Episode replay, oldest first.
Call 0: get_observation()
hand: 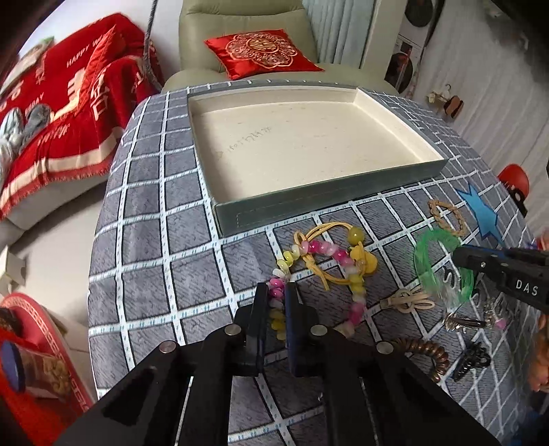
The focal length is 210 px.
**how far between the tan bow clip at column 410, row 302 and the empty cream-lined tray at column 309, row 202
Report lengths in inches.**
4.3 in

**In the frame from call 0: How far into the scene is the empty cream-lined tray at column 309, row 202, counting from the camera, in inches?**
6.0 in

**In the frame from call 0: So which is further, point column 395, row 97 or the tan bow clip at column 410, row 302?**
point column 395, row 97

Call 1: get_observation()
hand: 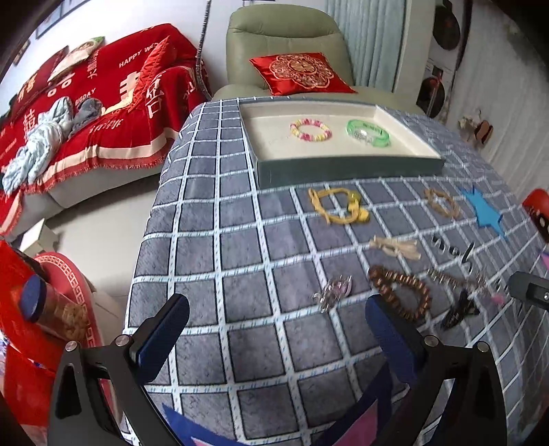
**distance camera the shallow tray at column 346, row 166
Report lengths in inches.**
8.3 in

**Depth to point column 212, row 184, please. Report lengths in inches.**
8.6 in

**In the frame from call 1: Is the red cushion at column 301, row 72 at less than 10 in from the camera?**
nope

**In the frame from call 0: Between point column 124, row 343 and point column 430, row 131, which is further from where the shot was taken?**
point column 430, row 131

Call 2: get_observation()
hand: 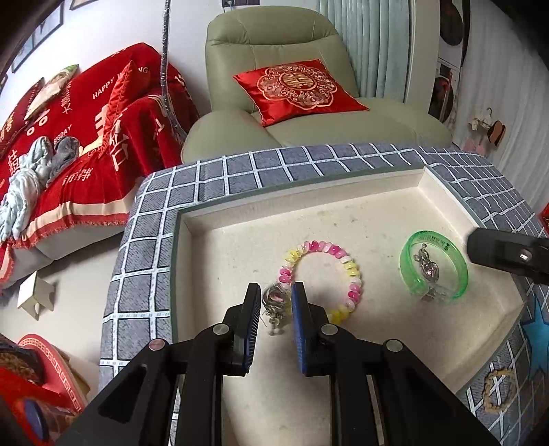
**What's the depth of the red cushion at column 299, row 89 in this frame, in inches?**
25.0 in

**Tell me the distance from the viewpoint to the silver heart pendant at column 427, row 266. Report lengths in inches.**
5.9 in

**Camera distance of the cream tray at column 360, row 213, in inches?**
8.0 in

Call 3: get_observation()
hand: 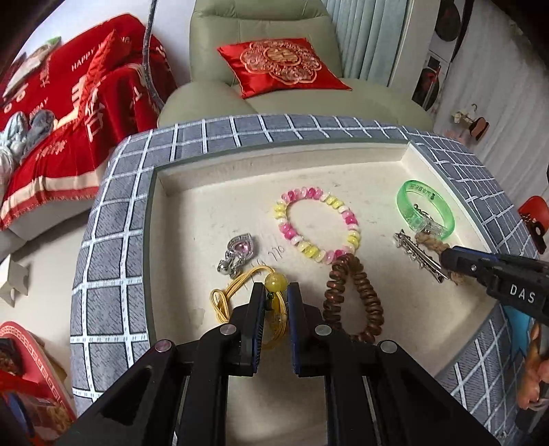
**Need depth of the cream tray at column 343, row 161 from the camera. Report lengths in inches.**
8.2 in

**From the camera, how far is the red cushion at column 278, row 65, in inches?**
22.3 in

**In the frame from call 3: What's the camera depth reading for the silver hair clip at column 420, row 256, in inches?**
5.8 in

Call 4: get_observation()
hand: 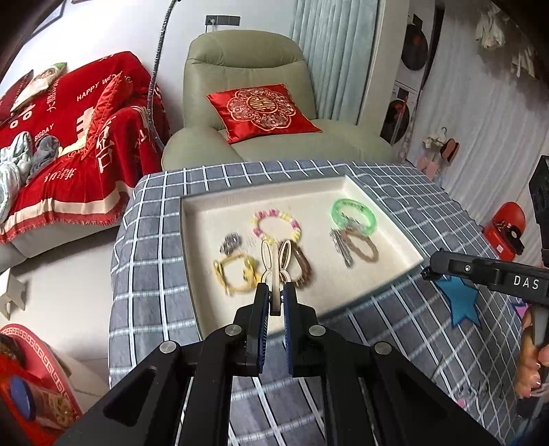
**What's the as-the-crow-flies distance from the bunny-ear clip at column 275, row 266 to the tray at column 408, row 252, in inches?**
9.1 in

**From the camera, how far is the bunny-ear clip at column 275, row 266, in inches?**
5.6 in

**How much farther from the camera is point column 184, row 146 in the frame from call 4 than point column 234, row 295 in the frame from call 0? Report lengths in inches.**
18.4 in

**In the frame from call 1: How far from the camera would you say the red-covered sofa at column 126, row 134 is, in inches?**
25.9 in

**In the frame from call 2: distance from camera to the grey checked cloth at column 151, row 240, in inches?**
7.6 in

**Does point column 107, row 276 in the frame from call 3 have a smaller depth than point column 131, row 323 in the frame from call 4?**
yep

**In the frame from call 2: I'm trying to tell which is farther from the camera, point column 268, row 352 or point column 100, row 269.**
point column 100, row 269

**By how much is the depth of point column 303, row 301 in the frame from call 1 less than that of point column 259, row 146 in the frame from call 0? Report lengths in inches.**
2.4 in

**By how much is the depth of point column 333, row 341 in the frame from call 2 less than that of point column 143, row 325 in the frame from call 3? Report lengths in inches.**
1.7 in

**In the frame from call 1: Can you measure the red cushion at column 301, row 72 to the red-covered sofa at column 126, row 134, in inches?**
32.5 in

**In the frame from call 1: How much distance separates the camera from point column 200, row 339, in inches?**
4.9 in

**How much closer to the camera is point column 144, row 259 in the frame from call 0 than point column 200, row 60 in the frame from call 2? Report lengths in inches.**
31.1 in

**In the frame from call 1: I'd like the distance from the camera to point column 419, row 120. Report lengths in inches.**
16.9 in

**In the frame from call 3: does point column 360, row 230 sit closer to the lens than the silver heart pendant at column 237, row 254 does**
nope

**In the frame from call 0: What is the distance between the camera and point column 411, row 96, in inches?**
64.1 in

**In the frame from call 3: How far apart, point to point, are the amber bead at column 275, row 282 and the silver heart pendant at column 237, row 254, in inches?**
1.3 in

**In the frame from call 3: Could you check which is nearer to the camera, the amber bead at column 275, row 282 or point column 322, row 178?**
the amber bead at column 275, row 282

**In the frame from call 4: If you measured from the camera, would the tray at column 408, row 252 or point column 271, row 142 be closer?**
the tray at column 408, row 252

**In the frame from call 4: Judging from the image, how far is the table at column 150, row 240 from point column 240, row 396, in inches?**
8.6 in

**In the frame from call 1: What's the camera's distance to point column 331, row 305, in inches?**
5.5 in

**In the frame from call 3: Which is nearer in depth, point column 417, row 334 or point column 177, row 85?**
point column 417, row 334

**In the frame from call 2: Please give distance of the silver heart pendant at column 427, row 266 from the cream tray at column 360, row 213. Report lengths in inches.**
3.4 in

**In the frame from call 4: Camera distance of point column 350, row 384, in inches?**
1.9 in

